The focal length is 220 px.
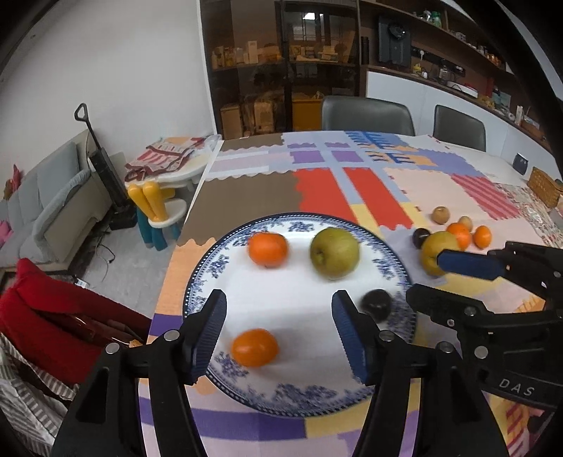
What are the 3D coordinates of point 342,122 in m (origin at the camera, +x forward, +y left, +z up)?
(0.589, -0.198, 0.366)

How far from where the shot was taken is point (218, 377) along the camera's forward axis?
0.131 m

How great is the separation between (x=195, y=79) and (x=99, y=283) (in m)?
1.497

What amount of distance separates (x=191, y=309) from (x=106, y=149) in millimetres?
1895

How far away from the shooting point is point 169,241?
4.325 ft

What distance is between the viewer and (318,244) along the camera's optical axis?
18.7 centimetres

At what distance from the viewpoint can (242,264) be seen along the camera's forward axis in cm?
22.1

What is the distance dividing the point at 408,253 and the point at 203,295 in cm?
22.8

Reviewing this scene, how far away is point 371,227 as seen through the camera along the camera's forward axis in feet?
0.843

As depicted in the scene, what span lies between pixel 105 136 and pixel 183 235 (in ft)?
5.767

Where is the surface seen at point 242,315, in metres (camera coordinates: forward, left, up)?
(0.180, 0.032, -0.067)

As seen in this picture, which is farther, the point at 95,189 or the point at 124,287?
the point at 95,189

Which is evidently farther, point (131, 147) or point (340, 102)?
point (131, 147)

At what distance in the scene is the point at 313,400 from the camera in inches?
4.63

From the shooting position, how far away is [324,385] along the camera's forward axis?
128mm

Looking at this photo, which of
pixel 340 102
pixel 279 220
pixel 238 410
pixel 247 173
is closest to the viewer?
pixel 238 410

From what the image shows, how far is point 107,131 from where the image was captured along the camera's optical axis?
3.752 feet

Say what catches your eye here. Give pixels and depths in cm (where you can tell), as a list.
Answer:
- green apple (333, 254): 17.7 cm
- blue-and-white plate (226, 267): 21.6 cm
- chair (52, 308)
- dark plum (376, 303): 15.5 cm
- wicker basket (543, 186)
